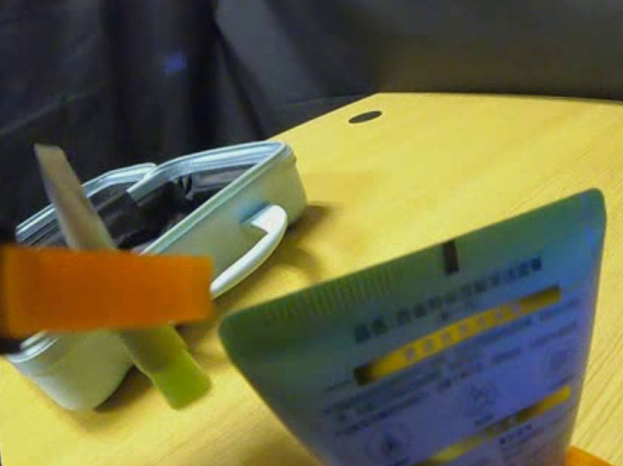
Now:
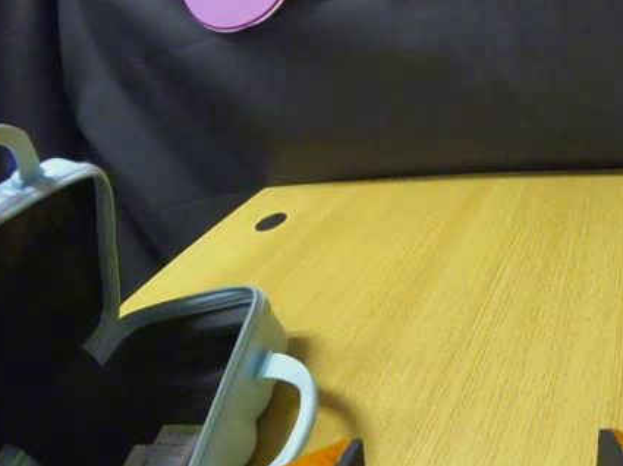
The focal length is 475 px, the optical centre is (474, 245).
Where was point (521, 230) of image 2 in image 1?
[600, 148]
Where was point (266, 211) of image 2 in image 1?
[365, 109]
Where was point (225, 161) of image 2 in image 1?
[343, 64]
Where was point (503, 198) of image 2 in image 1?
[598, 120]
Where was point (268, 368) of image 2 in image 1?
[259, 217]
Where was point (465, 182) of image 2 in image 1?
[567, 104]
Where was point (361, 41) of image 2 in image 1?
out of view
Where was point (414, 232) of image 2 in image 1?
[491, 138]
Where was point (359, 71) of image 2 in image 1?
out of view
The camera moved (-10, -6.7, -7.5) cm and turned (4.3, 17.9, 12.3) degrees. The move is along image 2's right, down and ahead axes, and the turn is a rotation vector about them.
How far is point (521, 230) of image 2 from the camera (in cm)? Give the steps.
Same point in image 1: (600, 148)
Lens distortion: too large to triangulate
Depth by eye ≈ 57.3 cm
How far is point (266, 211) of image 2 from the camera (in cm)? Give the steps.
Same point in image 1: (365, 109)
Lens distortion: too large to triangulate
Depth by eye ≈ 78.0 cm
